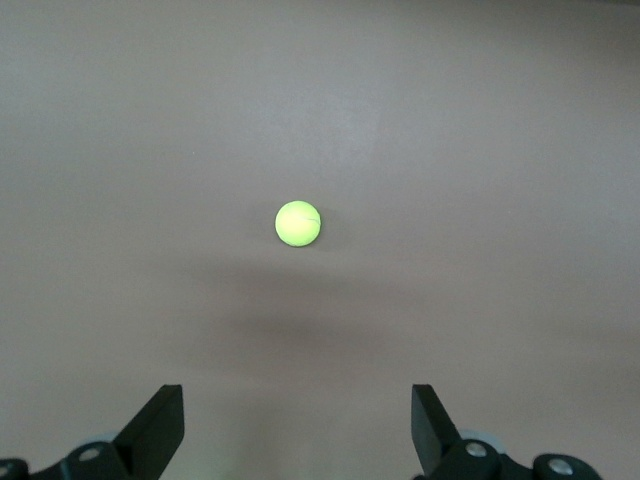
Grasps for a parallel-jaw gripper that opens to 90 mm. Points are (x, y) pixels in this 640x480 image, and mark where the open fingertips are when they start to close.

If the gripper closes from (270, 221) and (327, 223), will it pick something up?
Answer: Yes

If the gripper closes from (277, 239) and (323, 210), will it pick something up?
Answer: Yes

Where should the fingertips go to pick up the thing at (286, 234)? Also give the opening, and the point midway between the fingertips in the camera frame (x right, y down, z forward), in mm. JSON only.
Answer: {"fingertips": [[276, 204], [320, 241]], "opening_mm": 85, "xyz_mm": [-36, -31, 575]}

